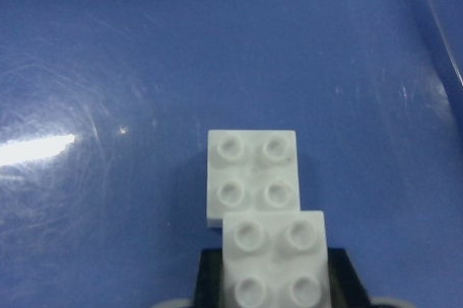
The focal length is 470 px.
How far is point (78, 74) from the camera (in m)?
0.201
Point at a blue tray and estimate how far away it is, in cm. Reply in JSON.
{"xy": [100, 22], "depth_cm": 21.1}
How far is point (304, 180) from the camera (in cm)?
18.6
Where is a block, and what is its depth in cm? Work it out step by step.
Pixel: (275, 276)
Opposite edges: (224, 267), (327, 266)
Size in pixels = √((327 − 224)² + (267 − 266)²) = 103 px
True size ≈ 3.2 cm
Distance from the camera = focal length × true size ÷ size in pixels = 470 × 3.2 ÷ 103 = 14.6 cm
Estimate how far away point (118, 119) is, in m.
0.194
